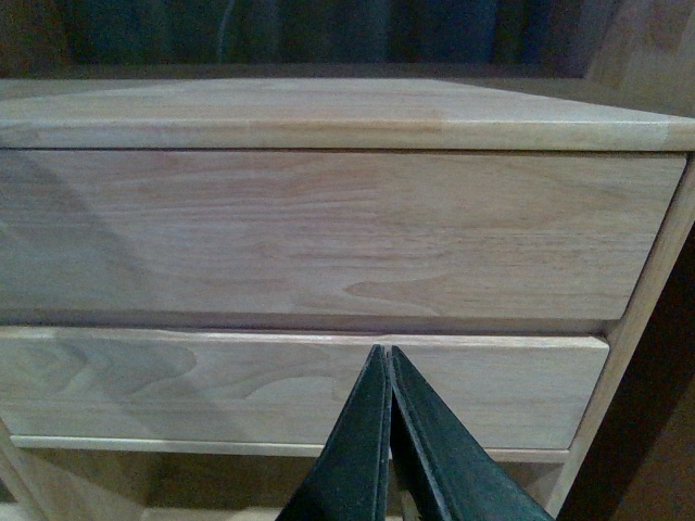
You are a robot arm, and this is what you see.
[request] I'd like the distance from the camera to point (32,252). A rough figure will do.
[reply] about 327 millimetres
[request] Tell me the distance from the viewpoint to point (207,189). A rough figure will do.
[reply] about 292 millimetres
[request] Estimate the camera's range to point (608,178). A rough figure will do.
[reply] about 280 millimetres
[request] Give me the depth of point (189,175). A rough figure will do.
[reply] about 288 millimetres
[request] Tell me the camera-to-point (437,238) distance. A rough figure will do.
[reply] about 308 millimetres
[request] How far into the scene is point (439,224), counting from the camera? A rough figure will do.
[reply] about 301 millimetres
